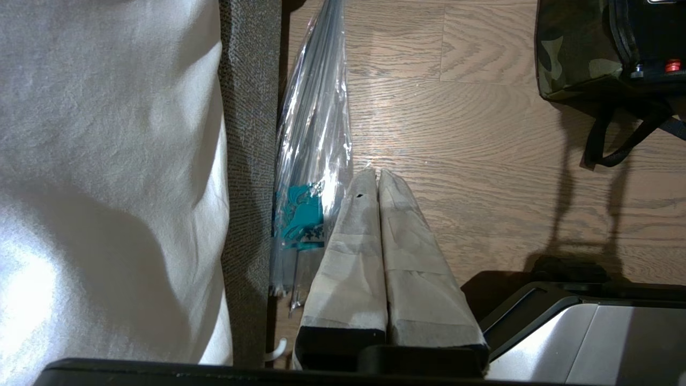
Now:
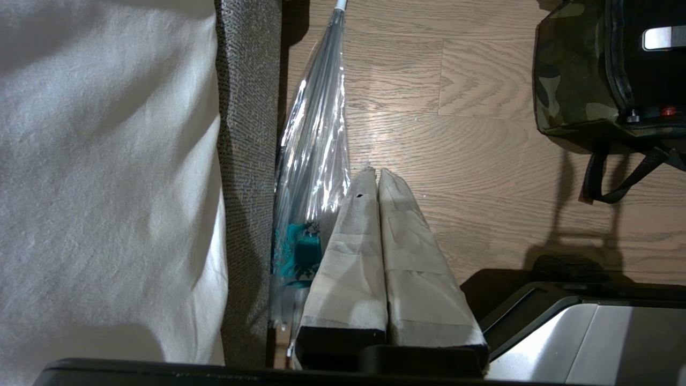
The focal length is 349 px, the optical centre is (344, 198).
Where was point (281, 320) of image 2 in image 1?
[282, 286]
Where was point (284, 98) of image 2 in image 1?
[285, 63]
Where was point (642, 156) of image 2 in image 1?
[642, 121]
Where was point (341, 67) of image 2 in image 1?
[342, 33]
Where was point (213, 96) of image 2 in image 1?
[214, 20]
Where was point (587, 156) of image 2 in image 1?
[590, 123]
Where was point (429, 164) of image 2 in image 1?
[430, 131]
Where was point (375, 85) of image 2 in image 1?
[376, 51]
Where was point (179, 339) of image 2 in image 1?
[180, 248]
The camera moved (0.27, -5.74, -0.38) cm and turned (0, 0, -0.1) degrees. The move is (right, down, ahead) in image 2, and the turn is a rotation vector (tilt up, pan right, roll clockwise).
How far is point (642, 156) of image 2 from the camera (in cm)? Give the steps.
Same point in image 1: (642, 121)
Lens distortion: small
Without the rotation = (642, 121) rotated by (0, 0, 0.1) degrees = (642, 122)
Shift in y = 122 - 156 = -34 px
Pixels from centre = 122 - 198 = -76 px
Depth = (focal length * move down - pixels from centre * move ahead) / shift = (349 * (-5.74) - (-76) * (-0.38)) / (-34) = (-2003.26 - 28.88) / (-34) = -2032.14 / (-34) = 59.8 cm
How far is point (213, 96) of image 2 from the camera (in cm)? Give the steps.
Same point in image 1: (214, 20)
Lens distortion: small
Without the rotation = (214, 20) rotated by (0, 0, 0.1) degrees = (214, 20)
Shift in y = 20 - 96 = -76 px
Pixels from centre = 20 - 198 = -178 px
Depth = (focal length * move down - pixels from centre * move ahead) / shift = (349 * (-5.74) - (-178) * (-0.38)) / (-76) = (-2003.26 - 67.64) / (-76) = -2070.9 / (-76) = 27.2 cm
